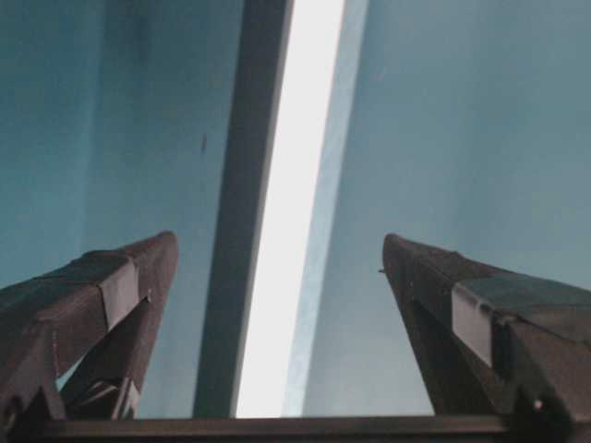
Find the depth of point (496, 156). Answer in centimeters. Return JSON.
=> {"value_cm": 23.8}
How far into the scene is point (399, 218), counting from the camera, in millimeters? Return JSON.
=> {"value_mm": 239}
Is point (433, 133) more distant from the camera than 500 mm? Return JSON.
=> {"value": false}
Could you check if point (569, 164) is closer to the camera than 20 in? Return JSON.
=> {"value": true}
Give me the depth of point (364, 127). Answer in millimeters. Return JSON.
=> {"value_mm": 235}
